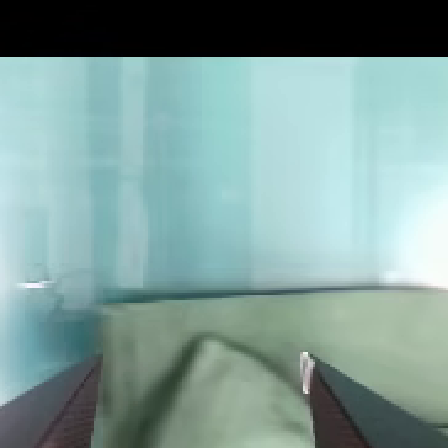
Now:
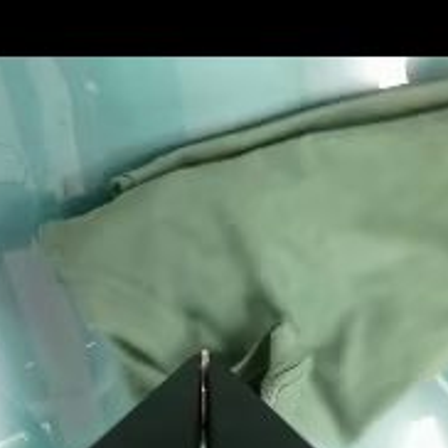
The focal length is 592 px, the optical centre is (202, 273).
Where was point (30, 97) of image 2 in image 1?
[153, 183]
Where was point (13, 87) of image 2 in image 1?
[138, 169]
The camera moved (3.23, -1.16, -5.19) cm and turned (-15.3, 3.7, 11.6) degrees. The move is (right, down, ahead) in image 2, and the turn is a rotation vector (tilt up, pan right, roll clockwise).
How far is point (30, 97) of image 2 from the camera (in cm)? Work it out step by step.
In image 1: (153, 183)
Lens distortion: small
Corrected for the turn = (153, 183) rotated by (15.3, -3.7, -11.6) degrees = (73, 27)
Parallax in y = 27 - 97 = -70 px
Pixels from centre = 27 - 273 = -246 px
Depth = (focal length * move down - pixels from centre * move ahead) / parallax = (592 * (-1.16) - (-246) * (-5.19)) / (-70) = (-686.72 - 1276.74) / (-70) = -1963.46 / (-70) = 28.0 cm
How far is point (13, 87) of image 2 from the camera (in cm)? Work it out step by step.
In image 1: (138, 169)
Lens distortion: small
Corrected for the turn = (138, 169) rotated by (15.3, -3.7, -11.6) degrees = (53, 14)
Parallax in y = 14 - 87 = -73 px
Pixels from centre = 14 - 273 = -259 px
Depth = (focal length * move down - pixels from centre * move ahead) / parallax = (592 * (-1.16) - (-259) * (-5.19)) / (-73) = (-686.72 - 1344.21) / (-73) = -2030.93 / (-73) = 27.8 cm
